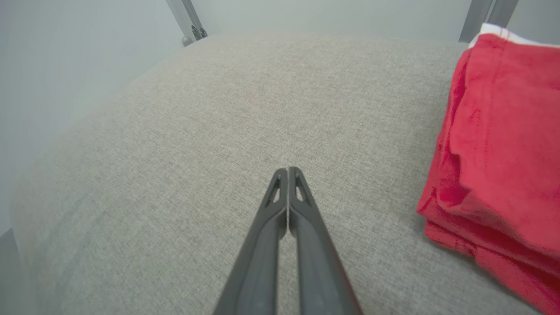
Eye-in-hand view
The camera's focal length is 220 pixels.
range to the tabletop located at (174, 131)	23.9 cm
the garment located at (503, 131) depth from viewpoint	9.9 cm
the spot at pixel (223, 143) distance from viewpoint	20.5 cm
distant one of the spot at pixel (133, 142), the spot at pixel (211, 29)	The spot at pixel (211, 29)
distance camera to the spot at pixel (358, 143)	16.6 cm
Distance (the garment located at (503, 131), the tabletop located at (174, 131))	26.4 cm
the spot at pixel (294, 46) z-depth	30.8 cm
